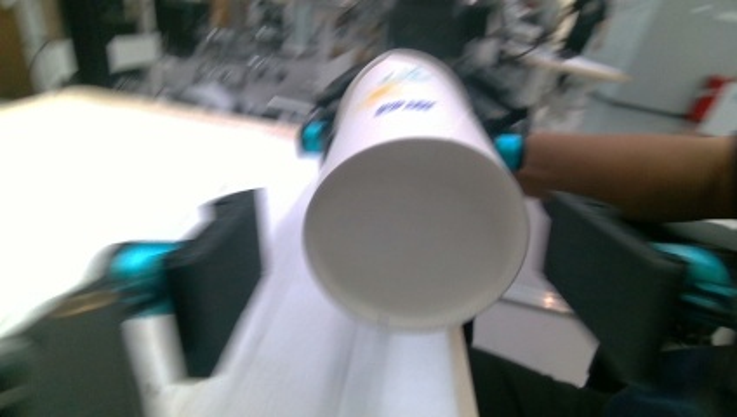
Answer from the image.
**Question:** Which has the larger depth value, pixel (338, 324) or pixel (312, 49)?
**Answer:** pixel (312, 49)

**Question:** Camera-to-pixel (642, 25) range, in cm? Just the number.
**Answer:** 394

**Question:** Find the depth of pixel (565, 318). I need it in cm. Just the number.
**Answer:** 112

